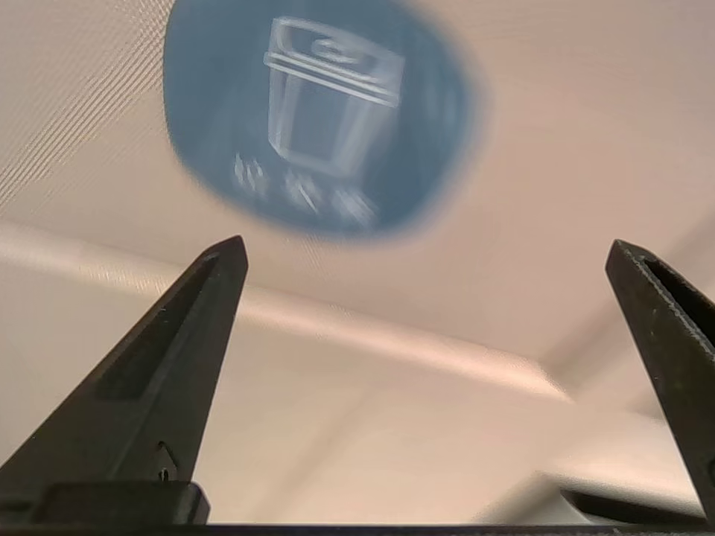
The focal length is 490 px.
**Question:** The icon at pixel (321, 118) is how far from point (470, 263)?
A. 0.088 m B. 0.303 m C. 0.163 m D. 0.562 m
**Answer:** A. 0.088 m

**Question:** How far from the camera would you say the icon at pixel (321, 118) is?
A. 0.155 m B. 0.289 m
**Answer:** A. 0.155 m

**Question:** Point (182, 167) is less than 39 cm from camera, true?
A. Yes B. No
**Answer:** A. Yes

